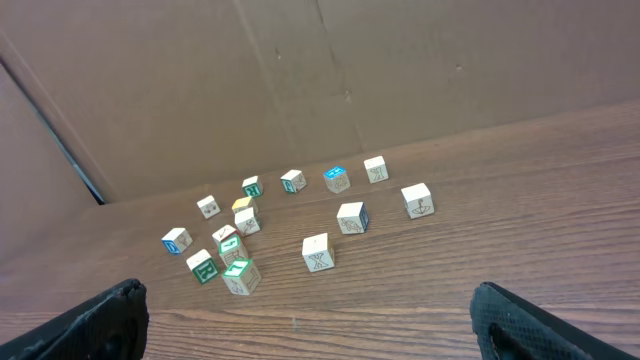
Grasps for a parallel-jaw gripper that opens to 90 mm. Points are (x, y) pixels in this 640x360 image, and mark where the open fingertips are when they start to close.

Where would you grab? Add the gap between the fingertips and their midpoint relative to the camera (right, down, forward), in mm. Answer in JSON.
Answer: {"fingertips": [[330, 226], [381, 221]], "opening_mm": 70, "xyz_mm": [50, 59, 423]}

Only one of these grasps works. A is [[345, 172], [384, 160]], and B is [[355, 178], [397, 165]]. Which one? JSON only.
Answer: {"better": "B", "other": "misses"}

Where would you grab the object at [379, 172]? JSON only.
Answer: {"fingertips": [[362, 179], [393, 170]]}

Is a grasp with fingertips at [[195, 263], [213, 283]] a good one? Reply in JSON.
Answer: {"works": true}

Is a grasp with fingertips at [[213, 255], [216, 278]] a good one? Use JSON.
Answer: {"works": true}

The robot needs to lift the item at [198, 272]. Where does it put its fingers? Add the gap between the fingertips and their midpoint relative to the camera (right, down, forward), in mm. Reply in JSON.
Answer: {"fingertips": [[181, 289], [222, 252]], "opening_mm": 73, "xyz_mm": [-158, 127, 449]}

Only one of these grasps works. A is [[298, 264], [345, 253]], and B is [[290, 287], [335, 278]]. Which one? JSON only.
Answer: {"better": "A", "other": "misses"}

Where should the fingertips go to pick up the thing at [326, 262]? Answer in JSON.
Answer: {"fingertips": [[301, 262], [343, 253]]}

